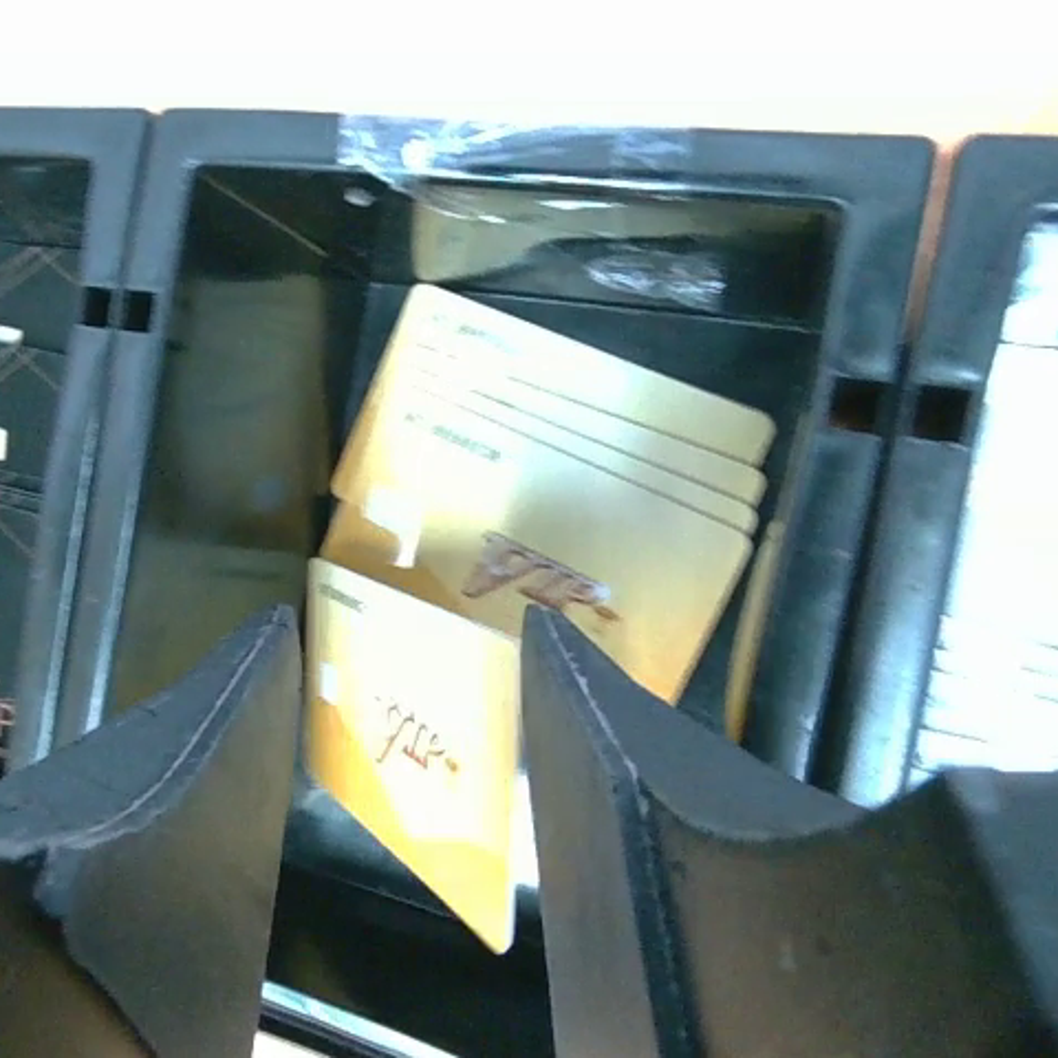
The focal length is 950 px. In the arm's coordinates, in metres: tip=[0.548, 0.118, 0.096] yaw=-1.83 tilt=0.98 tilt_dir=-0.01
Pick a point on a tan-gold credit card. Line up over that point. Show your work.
Tan-gold credit card: pixel (497, 523)
Where the gripper would land: (483, 620)
Offset right in the image ≈ 0.003 m
Offset up in the image ≈ 0.021 m
Image right, in the arm's axes = (cos(yaw), sin(yaw)) = (cos(-1.83), sin(-1.83)) = (-0.256, -0.967)
Image up, in the arm's axes = (-sin(yaw), cos(yaw)) = (0.967, -0.256)
Move = offset right * image right + offset up * image up = 0.003 * (-0.256, -0.967) + 0.021 * (0.967, -0.256) = (0.020, -0.008) m
Target = tip + move = (0.548, 0.118) + (0.020, -0.008) = (0.568, 0.110) m
Length of the move = sqrt(0.020^2 + (-0.008)^2) = 0.022 m
Lined up already (within 0.02 m)? 0.022 >= 0.02, so no
